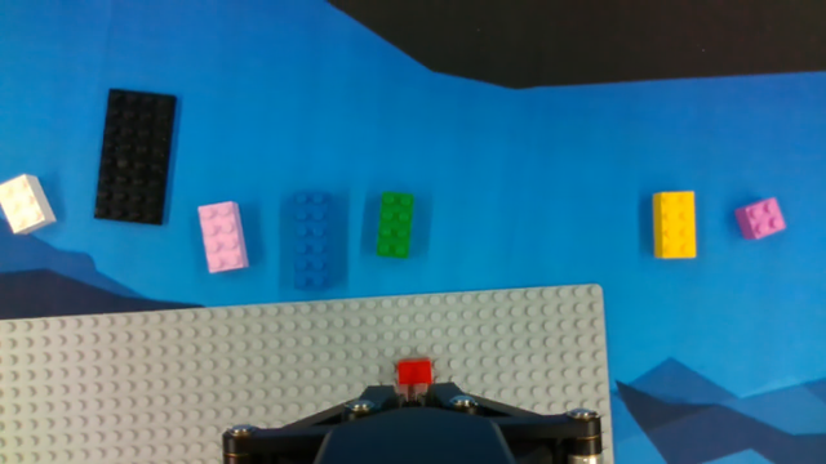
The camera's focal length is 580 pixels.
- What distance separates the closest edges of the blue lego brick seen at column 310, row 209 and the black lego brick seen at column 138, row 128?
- 61 mm
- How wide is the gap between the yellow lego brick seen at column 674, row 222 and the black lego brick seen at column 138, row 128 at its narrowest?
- 237 mm
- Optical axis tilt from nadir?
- 2 deg
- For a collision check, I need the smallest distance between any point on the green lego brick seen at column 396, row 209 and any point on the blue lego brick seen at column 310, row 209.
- 25 mm
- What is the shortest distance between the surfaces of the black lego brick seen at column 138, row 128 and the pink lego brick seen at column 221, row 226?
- 20 mm
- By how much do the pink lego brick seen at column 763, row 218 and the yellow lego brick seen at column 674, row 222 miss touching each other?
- 24 mm
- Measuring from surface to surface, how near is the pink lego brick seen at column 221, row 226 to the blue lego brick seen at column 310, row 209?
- 21 mm
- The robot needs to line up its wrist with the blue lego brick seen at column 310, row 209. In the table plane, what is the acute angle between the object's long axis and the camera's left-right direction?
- 90 deg
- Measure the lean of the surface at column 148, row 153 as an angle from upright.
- 89 deg
